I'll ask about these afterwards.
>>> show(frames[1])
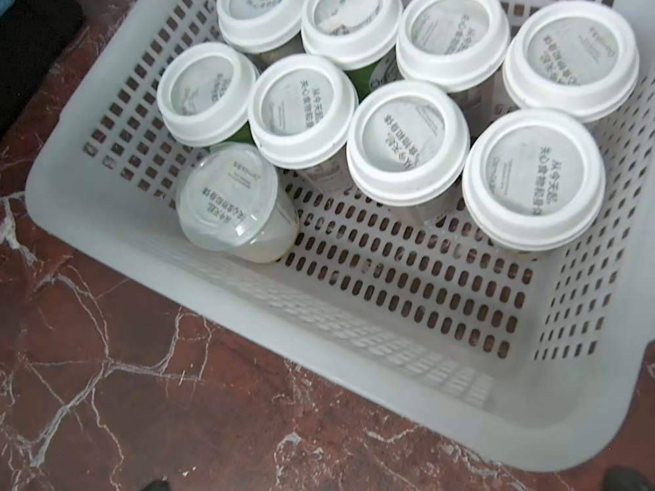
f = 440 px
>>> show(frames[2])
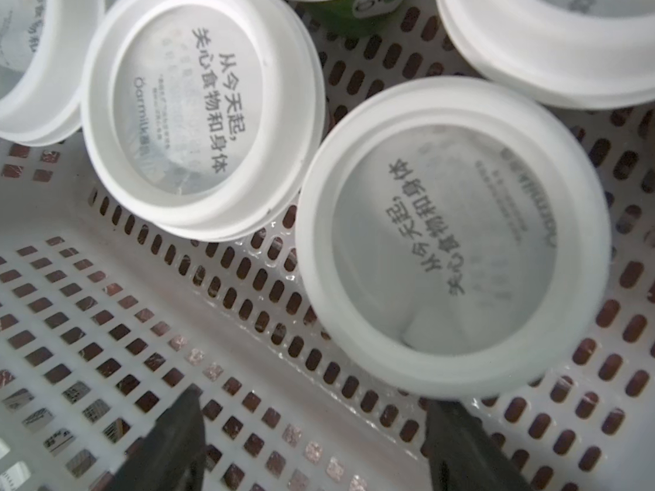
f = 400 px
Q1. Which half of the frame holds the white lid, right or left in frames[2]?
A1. Right.

